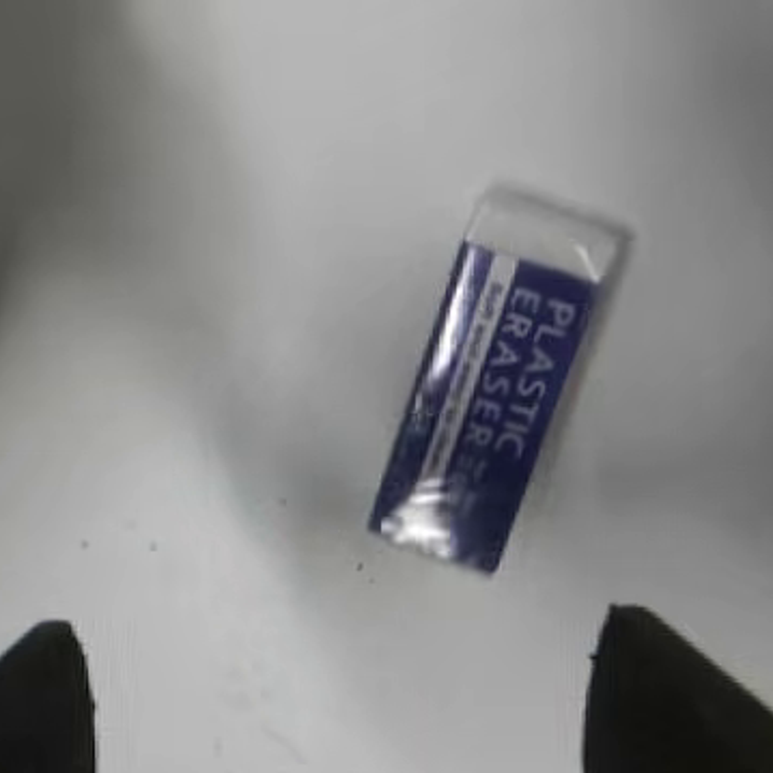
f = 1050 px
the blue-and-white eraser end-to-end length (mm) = 49
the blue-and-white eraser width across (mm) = 18
